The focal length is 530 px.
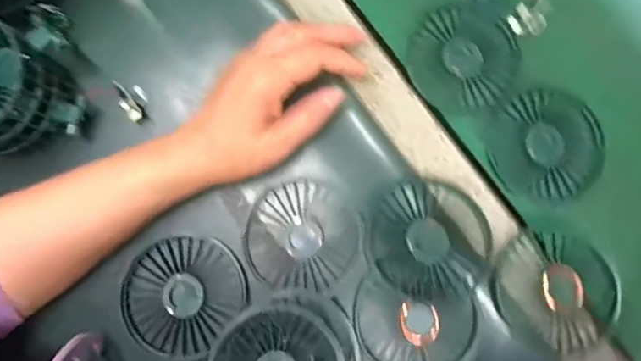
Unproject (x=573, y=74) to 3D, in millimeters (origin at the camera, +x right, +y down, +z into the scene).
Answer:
(199, -84, 415)

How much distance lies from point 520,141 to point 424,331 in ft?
0.52

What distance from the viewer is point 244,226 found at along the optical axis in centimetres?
39.8

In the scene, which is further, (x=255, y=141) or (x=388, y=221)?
(x=388, y=221)

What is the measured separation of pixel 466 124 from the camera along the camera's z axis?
0.41 m

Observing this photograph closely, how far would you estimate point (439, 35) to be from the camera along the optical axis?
40.9 cm

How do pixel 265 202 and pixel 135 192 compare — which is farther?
pixel 265 202

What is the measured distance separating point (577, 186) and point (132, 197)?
32.3 cm

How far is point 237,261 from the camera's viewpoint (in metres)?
0.39

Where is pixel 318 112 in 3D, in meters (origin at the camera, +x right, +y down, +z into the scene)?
(-0.001, -0.048, 0.370)

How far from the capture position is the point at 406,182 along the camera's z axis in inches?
15.73

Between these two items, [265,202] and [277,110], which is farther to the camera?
[265,202]

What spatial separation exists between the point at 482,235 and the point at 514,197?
0.04m

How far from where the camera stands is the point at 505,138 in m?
0.40

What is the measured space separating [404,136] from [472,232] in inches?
3.32

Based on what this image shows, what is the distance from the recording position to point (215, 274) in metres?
0.39

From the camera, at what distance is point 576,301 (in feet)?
1.24

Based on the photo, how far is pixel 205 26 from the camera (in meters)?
0.47

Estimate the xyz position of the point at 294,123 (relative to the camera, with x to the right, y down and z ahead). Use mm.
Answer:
(-18, -40, 362)

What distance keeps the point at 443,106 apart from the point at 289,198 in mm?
139

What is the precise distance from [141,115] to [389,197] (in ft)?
0.65
